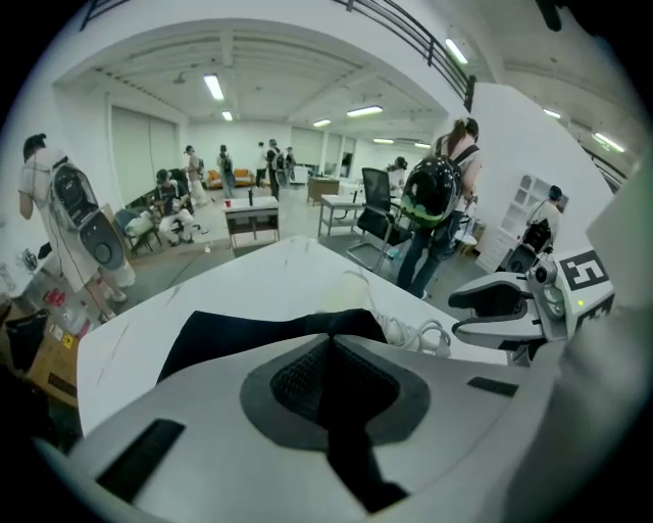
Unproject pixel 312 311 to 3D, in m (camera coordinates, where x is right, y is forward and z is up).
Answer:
(-0.031, 0.287, -0.101)

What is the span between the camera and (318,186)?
395.6cm

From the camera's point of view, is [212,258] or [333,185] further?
[333,185]

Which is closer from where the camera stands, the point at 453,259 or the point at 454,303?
the point at 454,303

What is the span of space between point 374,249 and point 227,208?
73.28 inches

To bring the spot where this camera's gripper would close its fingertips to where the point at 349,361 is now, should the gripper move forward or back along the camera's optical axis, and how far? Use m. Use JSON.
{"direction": "back", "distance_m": 0.025}

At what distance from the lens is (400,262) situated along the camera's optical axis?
1947 millimetres

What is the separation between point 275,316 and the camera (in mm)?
265

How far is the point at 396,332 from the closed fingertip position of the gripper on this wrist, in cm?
15.6

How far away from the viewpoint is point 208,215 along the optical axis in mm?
2934

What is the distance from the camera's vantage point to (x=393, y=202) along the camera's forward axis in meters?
1.68

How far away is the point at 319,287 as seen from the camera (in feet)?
1.12

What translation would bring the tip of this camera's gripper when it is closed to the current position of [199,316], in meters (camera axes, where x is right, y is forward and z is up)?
(-0.241, 0.111, -0.051)

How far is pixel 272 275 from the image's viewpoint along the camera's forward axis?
351mm

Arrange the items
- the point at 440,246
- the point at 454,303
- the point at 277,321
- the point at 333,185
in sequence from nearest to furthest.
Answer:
1. the point at 454,303
2. the point at 277,321
3. the point at 440,246
4. the point at 333,185

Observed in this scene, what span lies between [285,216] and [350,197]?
1.64 m

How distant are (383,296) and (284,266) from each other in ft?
0.83

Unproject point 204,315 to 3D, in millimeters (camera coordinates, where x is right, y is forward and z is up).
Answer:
(-224, 226, -103)

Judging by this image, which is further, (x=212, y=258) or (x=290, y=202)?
(x=290, y=202)

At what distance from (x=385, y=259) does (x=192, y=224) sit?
9.604ft

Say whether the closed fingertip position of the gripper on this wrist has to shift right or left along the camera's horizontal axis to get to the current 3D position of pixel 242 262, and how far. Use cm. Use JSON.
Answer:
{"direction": "left", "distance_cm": 23.3}

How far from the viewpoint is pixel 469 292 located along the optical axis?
0.16 meters

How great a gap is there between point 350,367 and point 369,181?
1.61 m

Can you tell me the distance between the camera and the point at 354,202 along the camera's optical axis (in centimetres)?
205.5

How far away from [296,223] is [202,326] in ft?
9.70

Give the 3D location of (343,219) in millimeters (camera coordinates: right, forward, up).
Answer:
(227, 2360, 615)

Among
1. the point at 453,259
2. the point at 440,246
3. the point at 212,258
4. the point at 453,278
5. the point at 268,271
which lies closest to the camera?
the point at 268,271
